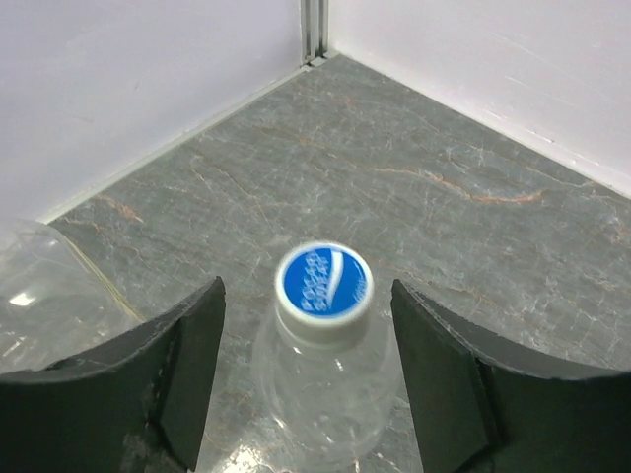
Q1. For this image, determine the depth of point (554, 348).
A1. The depth is 0.31 meters.

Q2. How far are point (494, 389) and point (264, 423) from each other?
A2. Just about 0.25 meters.

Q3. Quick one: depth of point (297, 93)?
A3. Point (297, 93) sits about 0.52 meters away.

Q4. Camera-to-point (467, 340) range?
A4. About 0.09 meters from the camera.

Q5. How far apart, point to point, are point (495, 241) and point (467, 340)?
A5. Looks like 0.32 meters.

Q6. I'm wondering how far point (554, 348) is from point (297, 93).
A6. Roughly 0.41 meters.

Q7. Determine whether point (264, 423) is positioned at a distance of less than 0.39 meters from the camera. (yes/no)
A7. Yes.

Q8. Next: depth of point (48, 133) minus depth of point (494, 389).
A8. 0.35 meters farther.

